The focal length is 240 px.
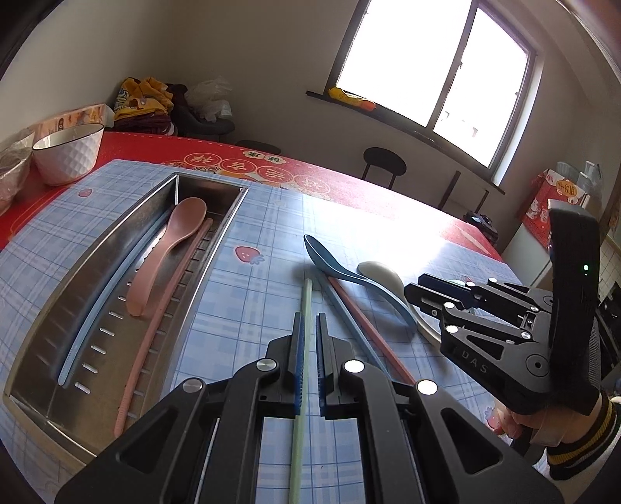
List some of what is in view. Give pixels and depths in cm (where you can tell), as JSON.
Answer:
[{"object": "pale green chopstick", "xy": [306, 299], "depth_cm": 20.3}, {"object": "steel tray", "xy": [229, 217], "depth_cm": 19.5}, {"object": "pink chopstick", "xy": [153, 327], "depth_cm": 13.1}, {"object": "pink spoon", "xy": [151, 267], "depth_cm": 15.2}, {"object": "blue chopstick", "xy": [100, 302]}]

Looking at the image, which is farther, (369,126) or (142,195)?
(369,126)

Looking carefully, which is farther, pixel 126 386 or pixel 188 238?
pixel 188 238

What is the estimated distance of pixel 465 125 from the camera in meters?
1.177

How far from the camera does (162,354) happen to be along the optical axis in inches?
3.60

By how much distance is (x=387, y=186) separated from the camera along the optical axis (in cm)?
126.2

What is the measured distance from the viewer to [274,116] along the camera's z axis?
1043mm

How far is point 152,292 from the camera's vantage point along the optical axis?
6.12 inches

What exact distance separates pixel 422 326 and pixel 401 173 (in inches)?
45.07

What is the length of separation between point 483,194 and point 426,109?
0.722 meters

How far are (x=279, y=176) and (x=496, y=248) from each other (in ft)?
6.626

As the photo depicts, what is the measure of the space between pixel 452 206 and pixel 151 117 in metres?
1.710

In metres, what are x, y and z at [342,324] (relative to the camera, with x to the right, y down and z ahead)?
(0.028, 0.056, 0.195)

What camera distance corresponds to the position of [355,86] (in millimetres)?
1070

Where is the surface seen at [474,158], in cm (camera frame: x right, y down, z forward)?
(116.8, -70.0, 128.5)

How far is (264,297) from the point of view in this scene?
19.3cm

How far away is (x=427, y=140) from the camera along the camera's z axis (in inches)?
44.60

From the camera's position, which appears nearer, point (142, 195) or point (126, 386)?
point (126, 386)
